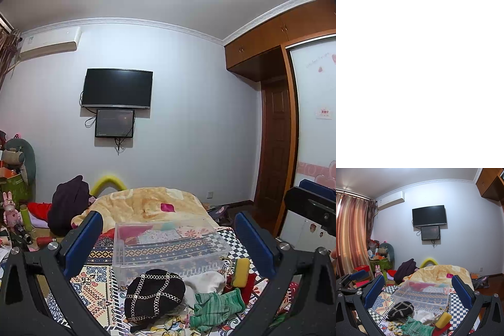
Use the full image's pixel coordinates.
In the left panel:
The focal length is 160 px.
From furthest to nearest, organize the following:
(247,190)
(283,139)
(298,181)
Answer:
(247,190), (283,139), (298,181)

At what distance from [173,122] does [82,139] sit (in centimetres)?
101.5

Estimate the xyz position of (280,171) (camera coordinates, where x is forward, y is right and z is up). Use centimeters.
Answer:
(181.4, 156.0, -4.4)

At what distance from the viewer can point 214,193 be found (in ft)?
6.924

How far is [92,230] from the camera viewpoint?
0.091 metres

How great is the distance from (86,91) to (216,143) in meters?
1.678

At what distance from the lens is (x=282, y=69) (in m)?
1.386

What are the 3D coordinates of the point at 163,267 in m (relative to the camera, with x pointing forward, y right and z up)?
(0.268, -0.008, -0.193)

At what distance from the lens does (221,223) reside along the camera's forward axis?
1688mm

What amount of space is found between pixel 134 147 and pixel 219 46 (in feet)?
6.439

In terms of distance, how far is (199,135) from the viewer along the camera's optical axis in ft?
6.197

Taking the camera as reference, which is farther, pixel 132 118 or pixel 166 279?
pixel 132 118

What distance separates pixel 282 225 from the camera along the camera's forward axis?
1207 millimetres

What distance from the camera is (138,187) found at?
1.758 metres

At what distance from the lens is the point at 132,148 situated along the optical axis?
1.669m

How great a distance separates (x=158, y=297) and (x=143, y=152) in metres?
1.586
